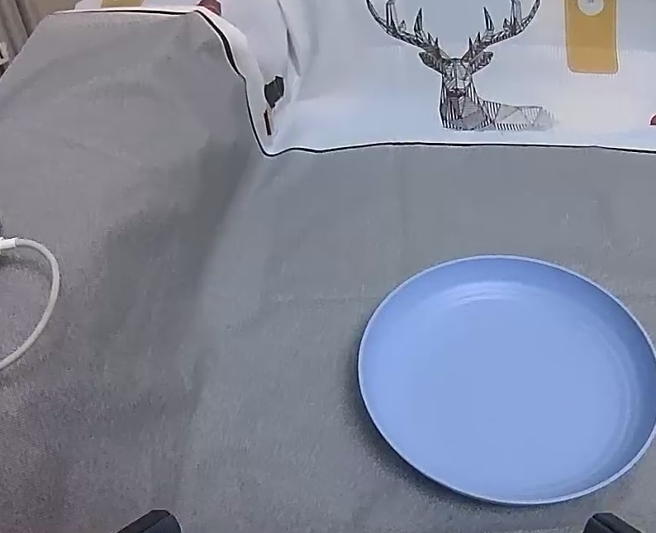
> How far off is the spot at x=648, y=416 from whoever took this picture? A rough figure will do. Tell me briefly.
That's 14 inches.
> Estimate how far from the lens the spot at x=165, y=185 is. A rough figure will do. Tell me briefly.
Somewhere near 17 inches.
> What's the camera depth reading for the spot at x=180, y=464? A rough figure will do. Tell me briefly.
Its depth is about 14 inches.
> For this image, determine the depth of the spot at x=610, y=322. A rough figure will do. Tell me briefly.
Roughly 16 inches.
